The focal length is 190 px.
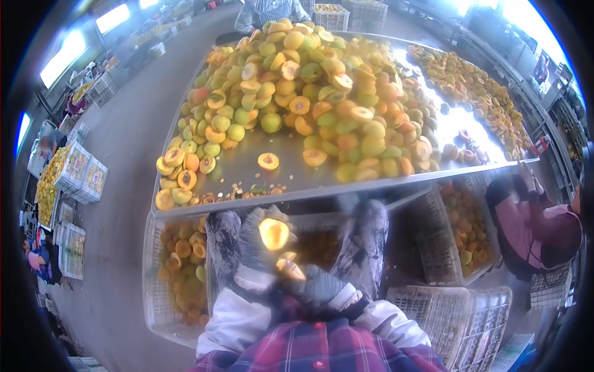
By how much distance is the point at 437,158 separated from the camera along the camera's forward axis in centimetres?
53.1

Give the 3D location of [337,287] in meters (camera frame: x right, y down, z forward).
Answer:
(0.058, 0.175, 0.315)

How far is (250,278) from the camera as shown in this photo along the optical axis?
0.297m

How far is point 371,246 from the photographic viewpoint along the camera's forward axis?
16.42 inches

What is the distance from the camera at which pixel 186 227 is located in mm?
649

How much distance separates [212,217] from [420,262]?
37.04 inches

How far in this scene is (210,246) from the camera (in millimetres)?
471

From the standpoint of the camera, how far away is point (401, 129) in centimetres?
48.9

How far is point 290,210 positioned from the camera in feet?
2.964

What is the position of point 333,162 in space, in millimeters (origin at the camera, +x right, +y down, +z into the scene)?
(82, -89, 567)

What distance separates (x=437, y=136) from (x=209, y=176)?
835 millimetres

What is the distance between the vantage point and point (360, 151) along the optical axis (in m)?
0.488

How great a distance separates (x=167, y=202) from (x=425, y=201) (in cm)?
99.5

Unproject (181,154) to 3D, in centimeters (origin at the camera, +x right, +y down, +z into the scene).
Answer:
(-37.3, -11.4, 47.7)

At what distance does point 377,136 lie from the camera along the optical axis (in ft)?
1.516

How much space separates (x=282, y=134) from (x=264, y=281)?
45.9 cm
